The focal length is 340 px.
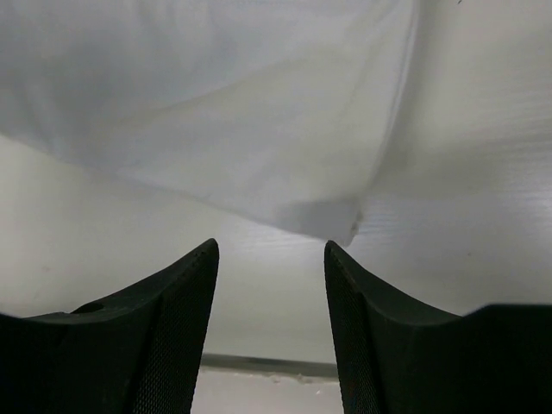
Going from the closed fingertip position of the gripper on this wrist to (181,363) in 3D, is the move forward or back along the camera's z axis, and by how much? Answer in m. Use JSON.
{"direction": "back", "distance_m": 0.053}

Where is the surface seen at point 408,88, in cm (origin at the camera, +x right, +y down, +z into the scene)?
(6.3, -5.9, 17.1)

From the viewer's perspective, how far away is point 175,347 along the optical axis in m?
0.091

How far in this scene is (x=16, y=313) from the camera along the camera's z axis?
369 millimetres

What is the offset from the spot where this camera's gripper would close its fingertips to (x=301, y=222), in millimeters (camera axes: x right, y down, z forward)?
(17, -8, 66)

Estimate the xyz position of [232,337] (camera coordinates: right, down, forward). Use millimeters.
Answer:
(-41, 106, 269)

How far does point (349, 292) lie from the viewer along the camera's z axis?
0.091 meters

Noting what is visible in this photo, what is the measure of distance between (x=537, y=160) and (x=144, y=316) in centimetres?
18.3

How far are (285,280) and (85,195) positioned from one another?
0.178m

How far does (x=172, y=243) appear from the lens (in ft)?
0.850

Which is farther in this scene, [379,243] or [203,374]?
[203,374]

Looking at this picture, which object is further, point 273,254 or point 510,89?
point 273,254

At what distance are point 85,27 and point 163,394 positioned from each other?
240 millimetres

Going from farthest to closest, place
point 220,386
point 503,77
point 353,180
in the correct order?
point 220,386 > point 353,180 > point 503,77

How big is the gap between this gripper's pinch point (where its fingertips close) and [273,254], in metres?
0.083

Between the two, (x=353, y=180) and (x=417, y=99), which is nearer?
(x=417, y=99)

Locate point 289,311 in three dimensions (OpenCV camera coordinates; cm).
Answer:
(0.4, 7.6, 24.1)

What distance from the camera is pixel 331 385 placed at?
0.241 m

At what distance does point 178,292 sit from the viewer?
93 millimetres

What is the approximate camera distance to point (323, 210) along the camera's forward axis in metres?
0.207

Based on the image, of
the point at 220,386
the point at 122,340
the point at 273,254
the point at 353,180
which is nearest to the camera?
the point at 122,340

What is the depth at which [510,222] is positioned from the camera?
17.5cm

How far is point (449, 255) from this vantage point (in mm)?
191

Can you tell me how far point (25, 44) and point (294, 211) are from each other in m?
0.233

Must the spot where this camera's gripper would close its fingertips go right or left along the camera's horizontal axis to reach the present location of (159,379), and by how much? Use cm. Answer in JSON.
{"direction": "left", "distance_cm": 2.4}

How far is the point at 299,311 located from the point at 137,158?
0.524ft
